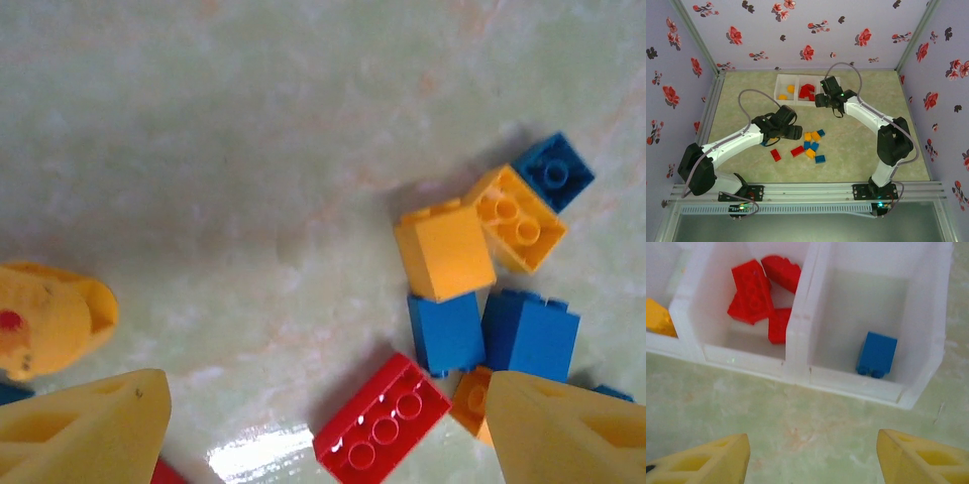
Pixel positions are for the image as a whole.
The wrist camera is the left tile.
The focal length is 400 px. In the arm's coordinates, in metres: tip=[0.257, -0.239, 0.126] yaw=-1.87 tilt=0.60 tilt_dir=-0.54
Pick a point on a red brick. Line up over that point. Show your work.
Red brick: at (383, 427)
Going straight down, the gripper lands at: (293, 314)
Gap right in the picture ~ 0.043 m
Gap up in the picture ~ -0.053 m
Picture right, in the arm's axes = (cos(yaw), sin(yaw)) = (cos(-1.87), sin(-1.87)) = (-0.295, -0.956)
Picture up, in the arm's axes = (-sin(yaw), cos(yaw)) = (0.956, -0.295)
Move = gap right * picture right + gap up * picture up = 0.043 * (-0.295, -0.956) + (-0.053) * (0.956, -0.295) = (-0.063, -0.025) m
Target = tip + move = (0.257, -0.239) + (-0.063, -0.025) = (0.194, -0.264) m
Length of the move = sqrt((-0.063)**2 + (-0.025)**2) = 0.068 m
Lined up before the move (within 0.02 m)? 0.068 >= 0.02, so no
